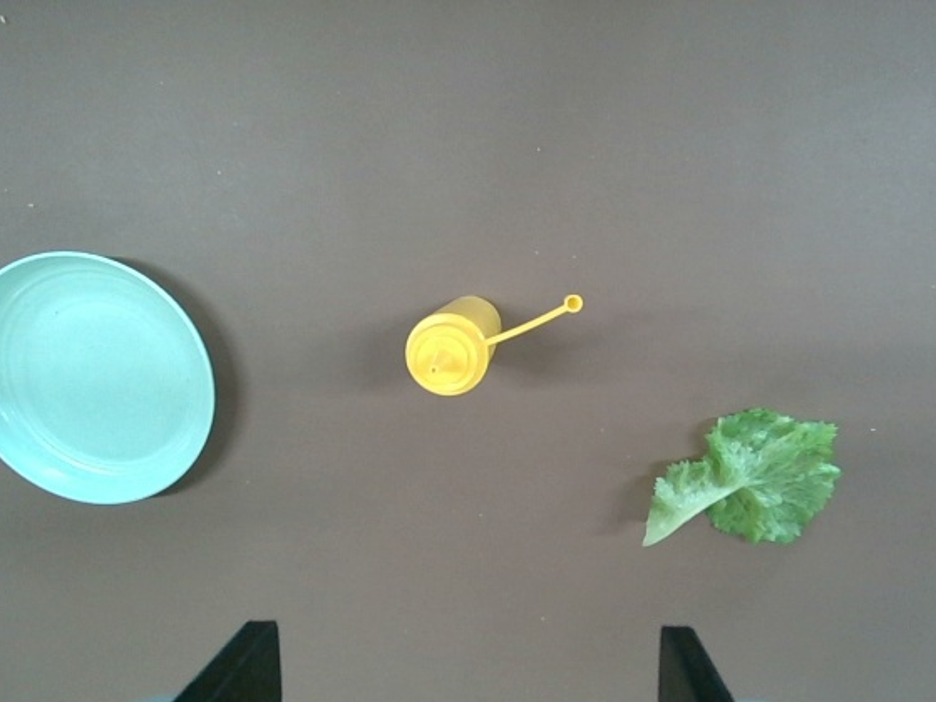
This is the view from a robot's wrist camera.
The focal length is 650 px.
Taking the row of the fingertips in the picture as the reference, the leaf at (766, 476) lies above it.
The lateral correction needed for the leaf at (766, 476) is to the right.
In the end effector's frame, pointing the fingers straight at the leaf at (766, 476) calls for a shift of 209 millimetres to the right and 37 millimetres down.
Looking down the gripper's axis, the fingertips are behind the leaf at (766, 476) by 341 millimetres.
